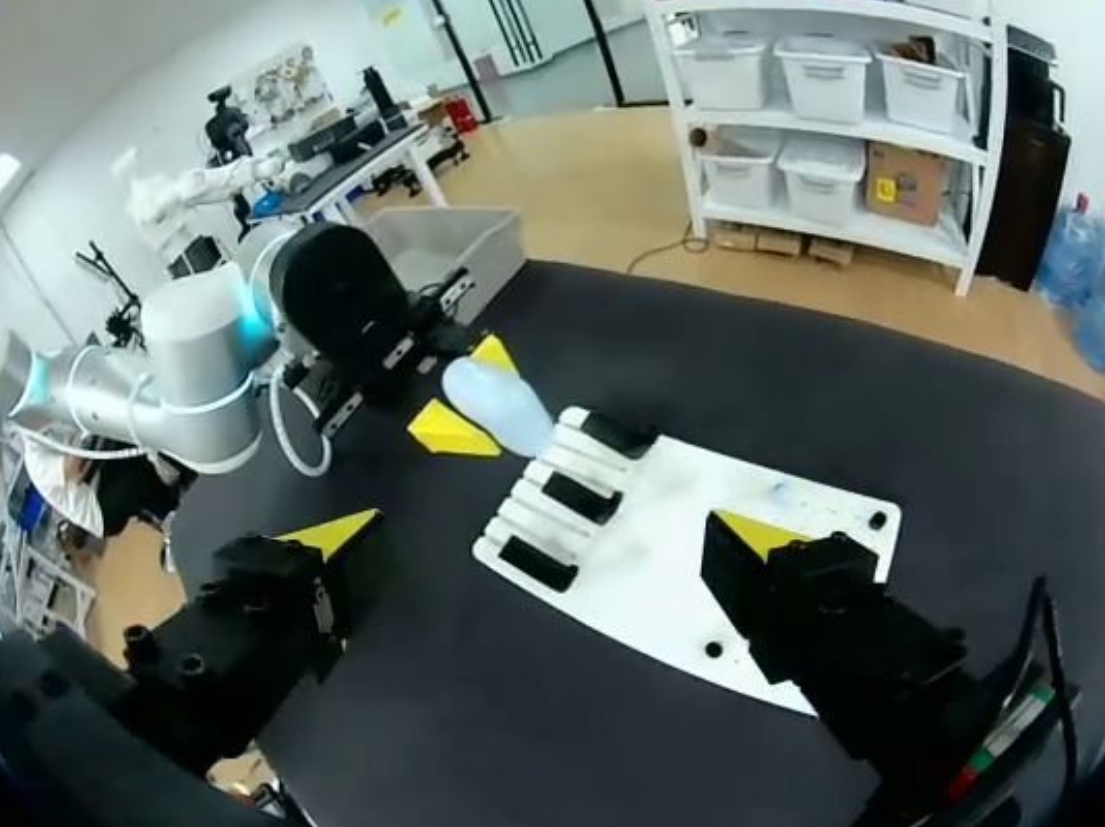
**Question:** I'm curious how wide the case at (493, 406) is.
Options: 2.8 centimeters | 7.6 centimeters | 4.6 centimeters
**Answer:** 2.8 centimeters

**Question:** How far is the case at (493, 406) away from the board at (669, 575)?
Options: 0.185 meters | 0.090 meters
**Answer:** 0.185 meters

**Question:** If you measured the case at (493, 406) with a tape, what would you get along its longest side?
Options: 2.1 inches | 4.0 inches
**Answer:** 2.1 inches

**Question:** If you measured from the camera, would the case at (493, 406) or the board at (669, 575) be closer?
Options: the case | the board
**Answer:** the case

